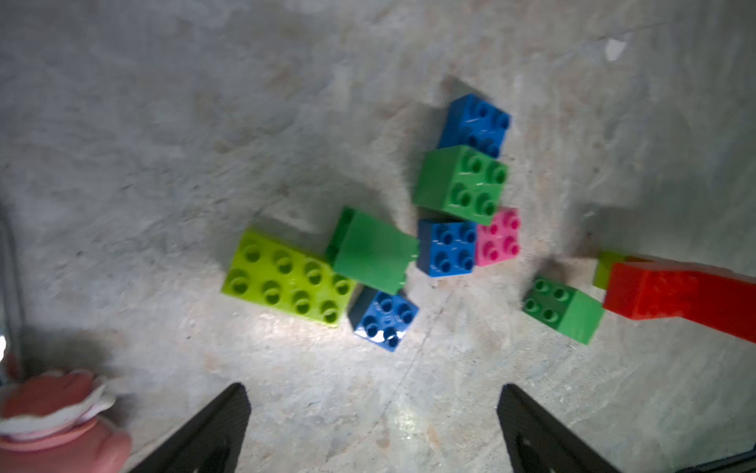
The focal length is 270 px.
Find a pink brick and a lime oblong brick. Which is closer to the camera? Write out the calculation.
Pink brick: at (497, 237), depth ≈ 17.3 cm
Lime oblong brick: at (286, 279), depth ≈ 13.8 cm
Compare the depths: 13.8 < 17.3
Closer to the camera: lime oblong brick
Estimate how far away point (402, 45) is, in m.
0.151
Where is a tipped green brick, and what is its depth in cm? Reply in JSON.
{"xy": [371, 254], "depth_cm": 13.6}
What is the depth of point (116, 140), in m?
0.122
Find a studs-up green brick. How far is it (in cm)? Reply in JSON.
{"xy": [462, 185], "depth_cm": 13.6}
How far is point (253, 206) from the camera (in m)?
0.144
